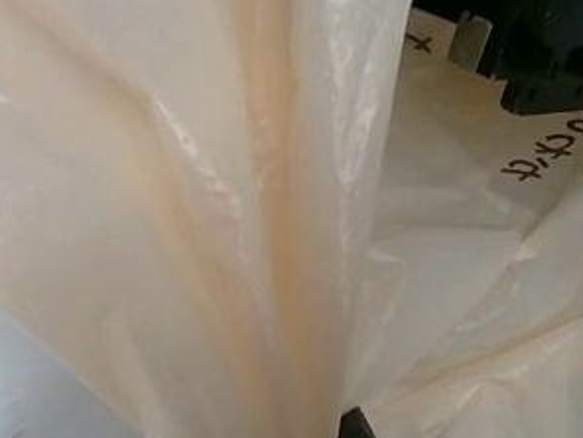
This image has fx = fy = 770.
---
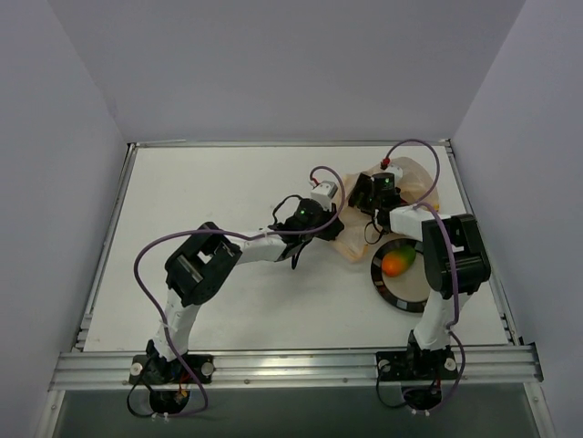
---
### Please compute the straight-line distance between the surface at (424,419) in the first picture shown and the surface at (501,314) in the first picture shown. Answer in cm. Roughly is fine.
3 centimeters

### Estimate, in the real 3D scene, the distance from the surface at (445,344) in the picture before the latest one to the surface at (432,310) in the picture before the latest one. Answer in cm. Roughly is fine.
1 centimeter

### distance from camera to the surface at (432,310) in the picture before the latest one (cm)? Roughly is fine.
19 centimeters

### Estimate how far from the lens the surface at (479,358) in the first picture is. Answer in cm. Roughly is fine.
19 centimeters

